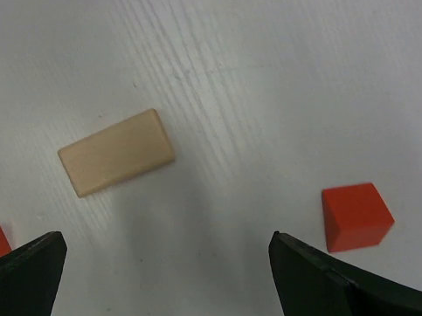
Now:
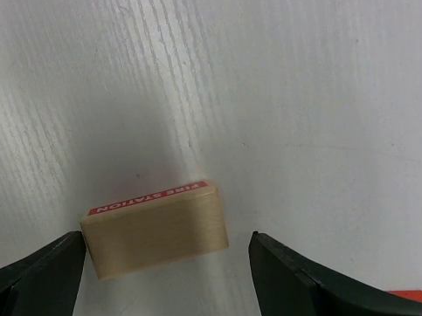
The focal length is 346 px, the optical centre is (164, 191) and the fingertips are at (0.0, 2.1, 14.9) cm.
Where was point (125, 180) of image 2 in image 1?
[90, 121]
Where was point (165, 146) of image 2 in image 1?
[116, 91]
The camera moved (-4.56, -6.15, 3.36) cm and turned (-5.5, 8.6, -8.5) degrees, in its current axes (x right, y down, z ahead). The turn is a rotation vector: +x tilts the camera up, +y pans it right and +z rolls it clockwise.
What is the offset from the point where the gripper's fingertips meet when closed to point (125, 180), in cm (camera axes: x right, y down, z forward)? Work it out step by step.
Match in image 1: (90, 121)
Lens distortion: small
With the camera's turn undone = (90, 121) rotated by (5.5, -8.6, 8.5) degrees = (46, 67)
Shift in y = 67 - 180 = -113 px
Pixels from centre = 67 - 191 = -124 px
Depth = (focal length * move down - pixels from centre * move ahead) / shift = (346 * (-6.15) - (-124) * 3.36) / (-113) = (-2127.9 - (-416.64)) / (-113) = -1711.26 / (-113) = 15.1 cm
Right of the camera = (x - centre x) * depth / focal length = (125 - 164) * 15.1 / 346 = -1.7 cm
Down from the camera = (y - centre y) * depth / focal length = (180 - 191) * 15.1 / 346 = -0.5 cm
From the fingertips = (right, down, depth) - fingertips = (-1.7, -0.5, 15.1) - (0.0, 2.1, 14.9) = (-1.7, -2.6, 0.2) cm
Between the fingers? no
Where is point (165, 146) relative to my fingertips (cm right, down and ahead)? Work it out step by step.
Match in image 1: (116, 91)
Lens distortion: small
With the camera's turn undone = (116, 91) rotated by (5.5, -8.6, 8.5) degrees = (78, 40)
Shift in y = 40 - 146 = -106 px
Pixels from centre = 40 - 191 = -151 px
Depth = (focal length * move down - pixels from centre * move ahead) / shift = (346 * (-6.15) - (-151) * 3.36) / (-106) = (-2127.9 - (-507.36)) / (-106) = -1620.54 / (-106) = 15.3 cm
Right of the camera = (x - centre x) * depth / focal length = (165 - 164) * 15.3 / 346 = 0.0 cm
Down from the camera = (y - centre y) * depth / focal length = (146 - 191) * 15.3 / 346 = -2.0 cm
From the fingertips = (right, down, depth) - fingertips = (0.0, -2.0, 15.3) - (0.0, 2.1, 14.9) = (0.0, -4.1, 0.4) cm
Between the fingers? no
